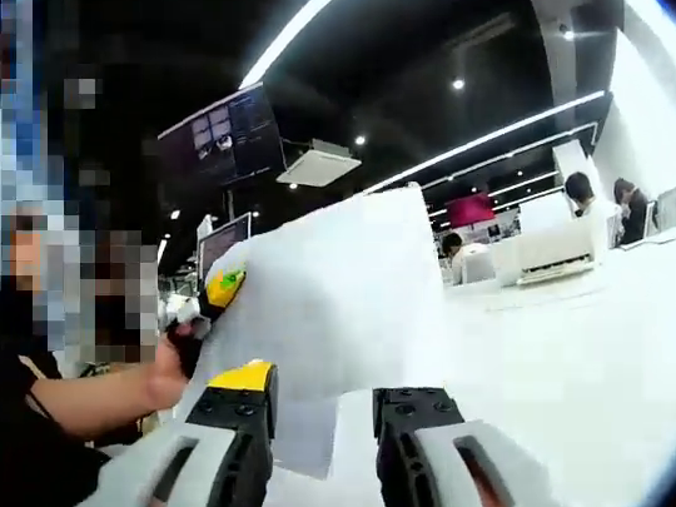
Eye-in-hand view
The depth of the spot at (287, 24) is 123.6 cm.
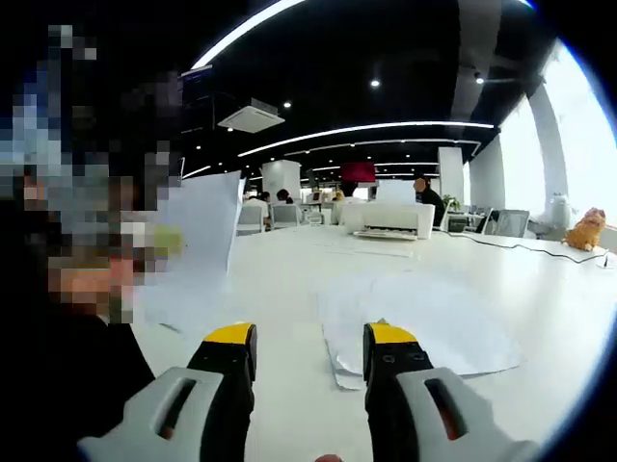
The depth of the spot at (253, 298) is 31.3 cm.
